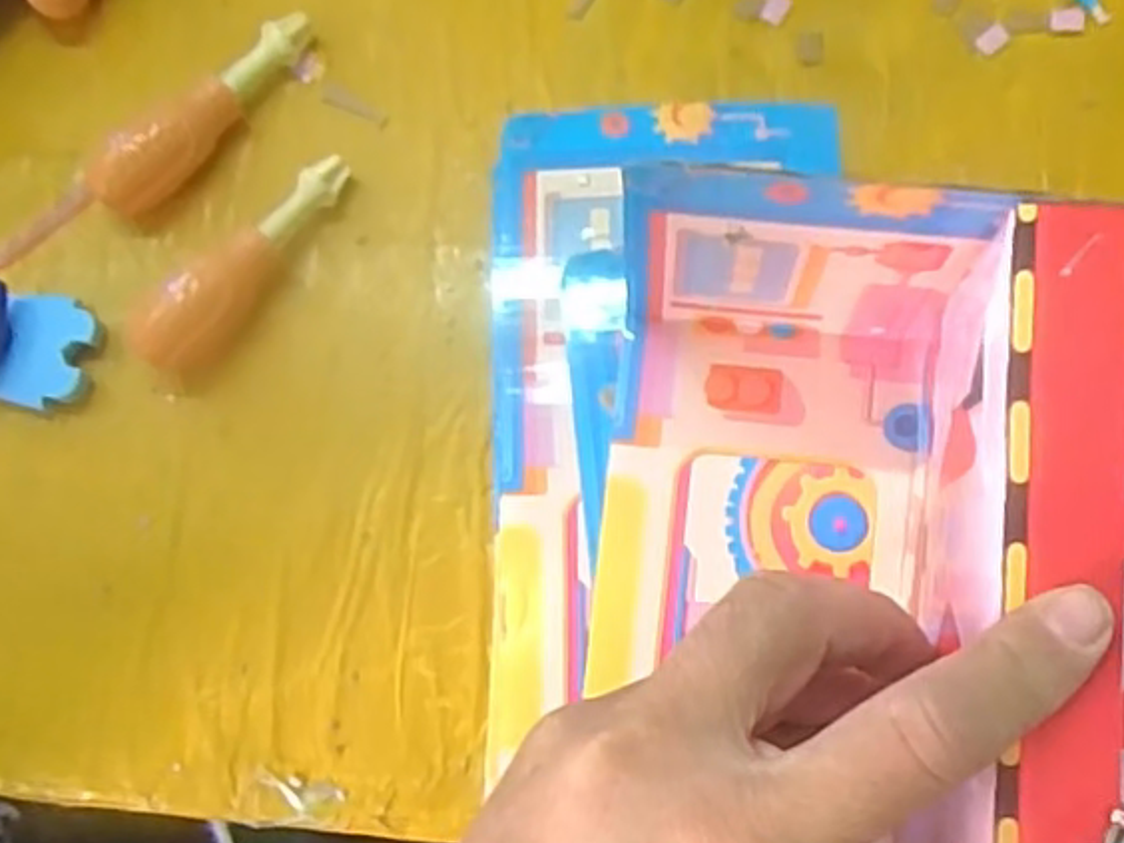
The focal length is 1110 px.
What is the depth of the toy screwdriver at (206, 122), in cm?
39.3
